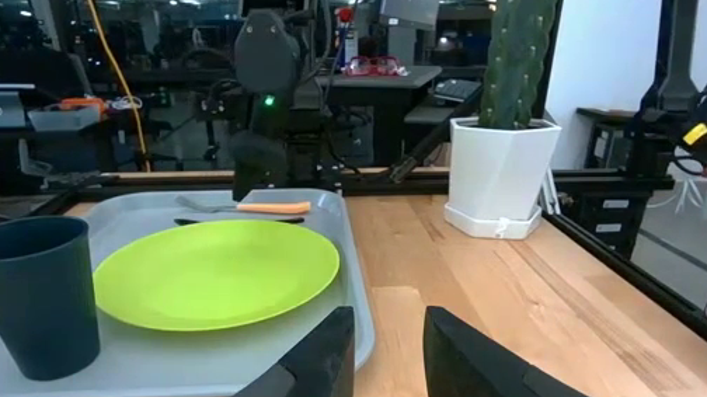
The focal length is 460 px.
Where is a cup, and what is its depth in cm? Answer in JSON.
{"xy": [23, 258], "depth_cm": 28.4}
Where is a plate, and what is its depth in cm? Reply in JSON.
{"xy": [216, 274], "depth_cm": 48.5}
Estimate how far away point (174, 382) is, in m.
0.336
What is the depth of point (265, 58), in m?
0.438
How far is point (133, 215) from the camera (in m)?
0.654
